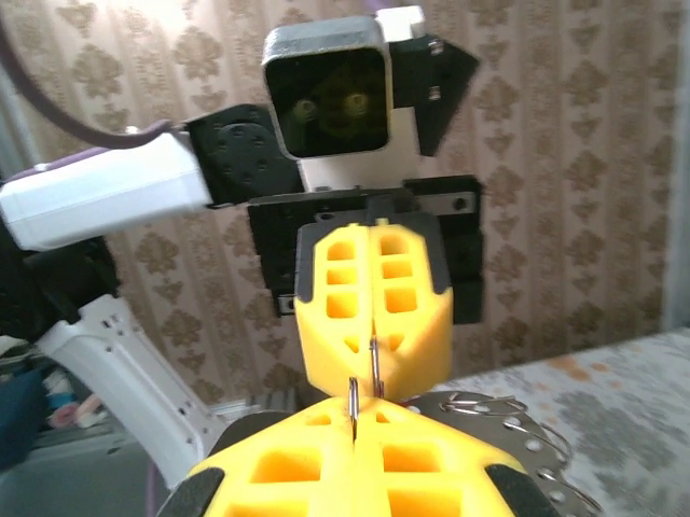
The point at (x=199, y=155) is at a depth of 10.1 in.
Measured in 3D, the distance from the point at (x=378, y=358) to the point at (x=199, y=155) is 7.6 in.
The actual distance between the point at (x=634, y=275) and the point at (x=78, y=46) is close to 38.0 in.
From where the picture was taken, the point at (x=78, y=46) is about 22.5 in away.
As far as I can tell, the point at (x=380, y=67) is 5.4 in from the camera.
The distance between the camera and the point at (x=378, y=358) comes out to 4.7 in.
From where the picture was taken, the point at (x=634, y=275) is about 29.8 in away.
The camera is separated from the point at (x=174, y=36) by 22.7 in.
